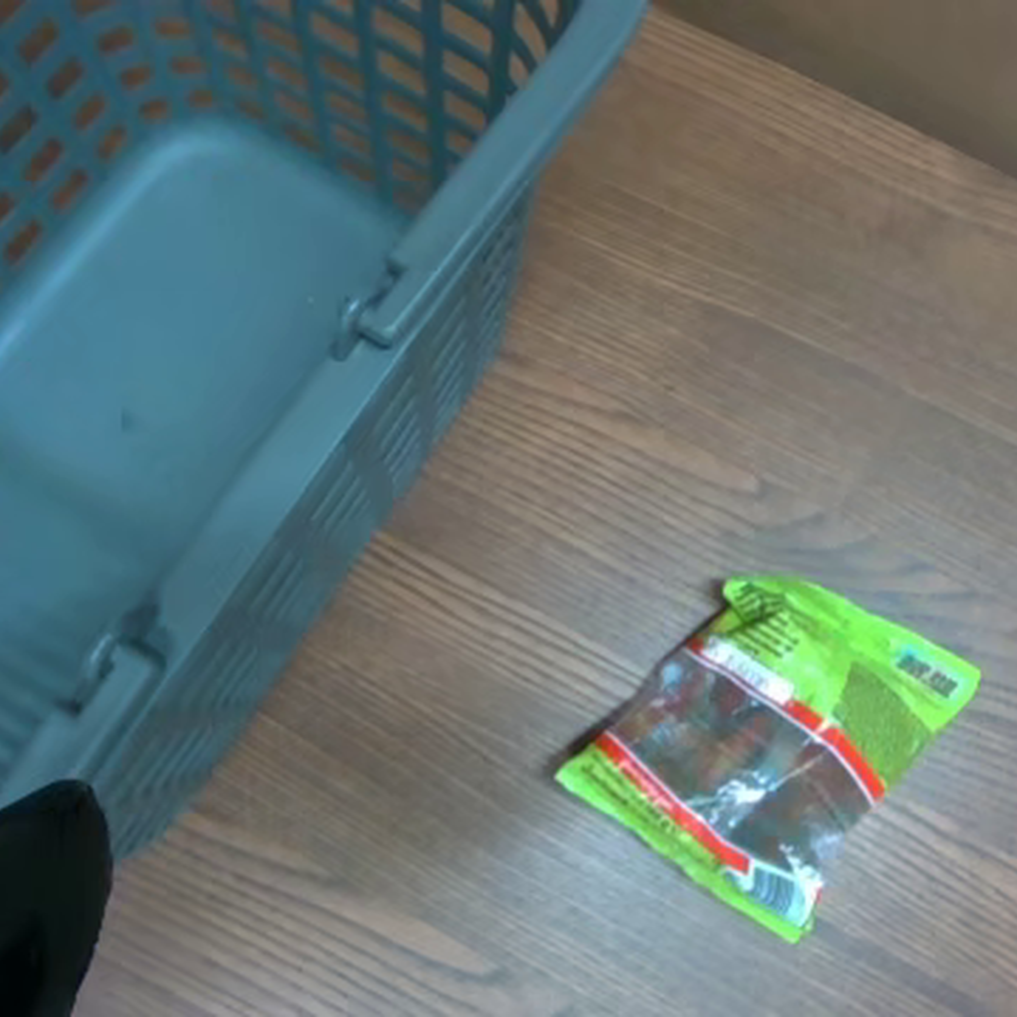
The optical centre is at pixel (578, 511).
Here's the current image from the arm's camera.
**In the camera's frame, with x right, y down, z forward, what is the (x, y, z) position of the green packet in meters?**
(0.101, 0.096, 0.443)

